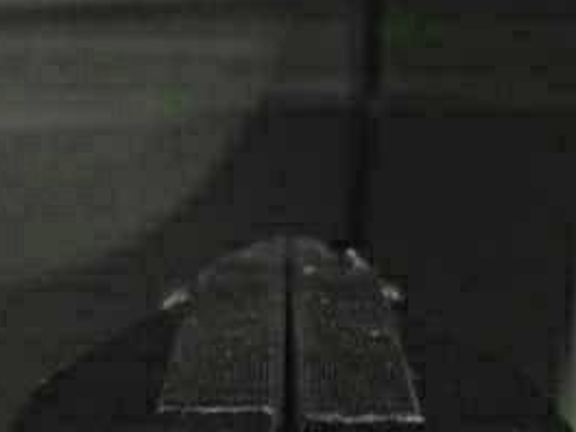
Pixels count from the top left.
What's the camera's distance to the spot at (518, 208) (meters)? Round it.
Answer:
approx. 0.31 m
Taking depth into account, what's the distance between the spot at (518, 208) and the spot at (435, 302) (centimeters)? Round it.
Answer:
approx. 4 cm
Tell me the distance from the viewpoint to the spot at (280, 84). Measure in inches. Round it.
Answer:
approx. 13 in
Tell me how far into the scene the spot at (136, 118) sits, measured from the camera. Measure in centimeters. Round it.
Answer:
approx. 31 cm
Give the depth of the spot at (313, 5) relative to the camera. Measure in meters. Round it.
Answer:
approx. 0.32 m
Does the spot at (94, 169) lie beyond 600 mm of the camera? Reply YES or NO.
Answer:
NO
